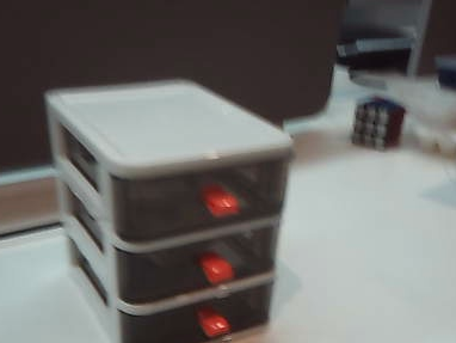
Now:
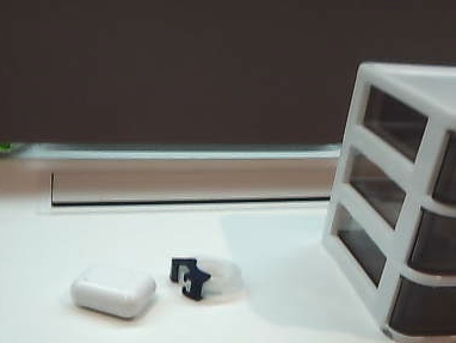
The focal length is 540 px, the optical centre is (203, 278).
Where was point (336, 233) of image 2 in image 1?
[76, 263]
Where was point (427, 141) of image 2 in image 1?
[102, 183]
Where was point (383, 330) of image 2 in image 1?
out of view
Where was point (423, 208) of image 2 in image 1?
[116, 247]
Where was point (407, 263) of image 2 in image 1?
[120, 298]
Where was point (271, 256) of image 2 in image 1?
[14, 301]
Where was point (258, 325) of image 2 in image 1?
out of view
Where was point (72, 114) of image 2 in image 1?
out of view
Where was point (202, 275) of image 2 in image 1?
out of view
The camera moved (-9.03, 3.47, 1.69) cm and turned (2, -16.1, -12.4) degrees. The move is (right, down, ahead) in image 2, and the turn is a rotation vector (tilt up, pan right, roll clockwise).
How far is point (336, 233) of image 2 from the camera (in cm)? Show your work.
In image 1: (76, 263)
Lens distortion: small
Without the rotation = (76, 263) rotated by (-2, 16.1, 12.4) degrees = (233, 272)
Shift in x = 233 - 336 = -103 px
Pixels from centre = 233 - 203 = 30 px
Depth = (focal length · move right - pixels from centre · move ahead) / shift = (540 · (-9.03) - 30 · 1.69) / (-103) = (-4876.2 - 50.7) / (-103) = -4926.9 / (-103) = 47.8 cm
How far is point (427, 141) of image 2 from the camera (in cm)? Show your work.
In image 1: (102, 183)
Lens distortion: small
Without the rotation = (102, 183) rotated by (-2, 16.1, 12.4) degrees = (274, 200)
Shift in x = 274 - 427 = -153 px
Pixels from centre = 274 - 203 = 71 px
Depth = (focal length · move right - pixels from centre · move ahead) / shift = (540 · (-9.03) - 71 · 1.69) / (-153) = (-4876.2 - 119.99) / (-153) = -4996.19 / (-153) = 32.7 cm
